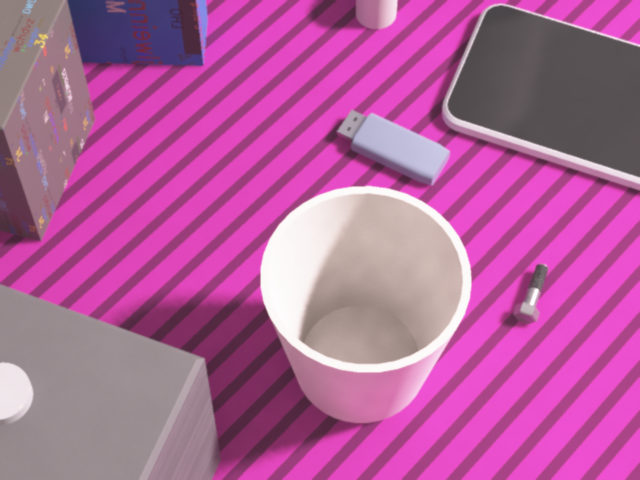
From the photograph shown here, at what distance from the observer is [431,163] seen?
0.646 m

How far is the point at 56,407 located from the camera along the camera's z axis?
1.593ft

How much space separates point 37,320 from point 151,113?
0.624 ft

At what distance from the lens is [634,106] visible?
66.2cm

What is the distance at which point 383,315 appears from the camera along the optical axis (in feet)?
2.010

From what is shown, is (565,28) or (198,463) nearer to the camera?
(198,463)

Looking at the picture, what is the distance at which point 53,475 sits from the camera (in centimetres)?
47.4

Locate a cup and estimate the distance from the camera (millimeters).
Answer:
(364, 297), 610 millimeters

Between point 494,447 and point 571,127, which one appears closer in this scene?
point 494,447

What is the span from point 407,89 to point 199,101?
9.9 cm

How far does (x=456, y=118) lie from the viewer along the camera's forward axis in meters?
0.659

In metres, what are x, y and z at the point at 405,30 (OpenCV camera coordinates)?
(0.042, -0.102, 0.694)

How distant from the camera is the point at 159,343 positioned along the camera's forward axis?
49.9 cm

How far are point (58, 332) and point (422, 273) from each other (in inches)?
6.14

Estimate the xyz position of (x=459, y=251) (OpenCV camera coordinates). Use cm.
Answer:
(5.3, 0.4, 54.4)

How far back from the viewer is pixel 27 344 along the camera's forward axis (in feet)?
1.632

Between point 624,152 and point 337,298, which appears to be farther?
point 624,152

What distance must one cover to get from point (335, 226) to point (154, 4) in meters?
0.149
